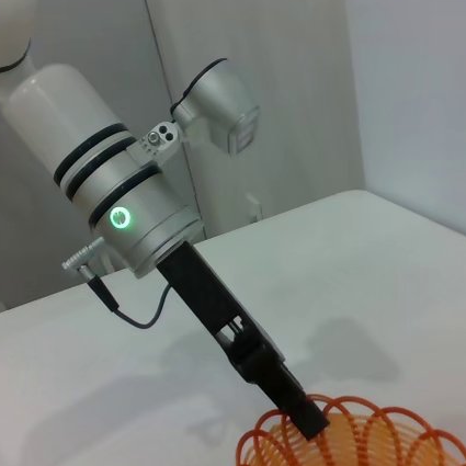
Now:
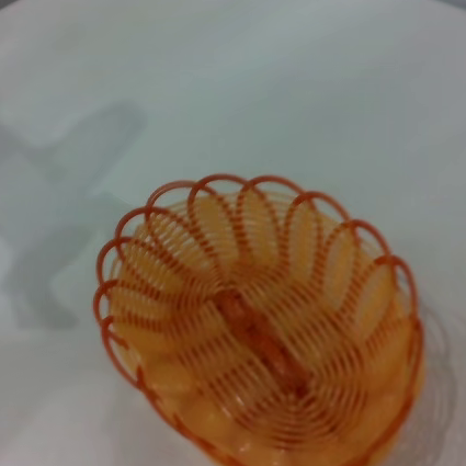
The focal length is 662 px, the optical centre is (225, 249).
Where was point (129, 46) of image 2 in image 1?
[298, 291]
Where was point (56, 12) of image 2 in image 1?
[238, 252]
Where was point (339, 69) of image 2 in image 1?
out of view
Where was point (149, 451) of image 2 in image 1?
out of view
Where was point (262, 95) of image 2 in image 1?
[417, 357]
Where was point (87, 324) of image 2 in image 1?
out of view
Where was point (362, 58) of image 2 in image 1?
out of view
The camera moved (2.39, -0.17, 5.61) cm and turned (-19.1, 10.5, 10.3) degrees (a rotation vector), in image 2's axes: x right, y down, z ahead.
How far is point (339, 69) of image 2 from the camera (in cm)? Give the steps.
In image 1: out of view, so can't triangulate
Depth by eye: about 51.1 cm
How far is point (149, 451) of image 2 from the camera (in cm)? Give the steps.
In image 1: out of view, so can't triangulate
Depth by eye: about 33.2 cm
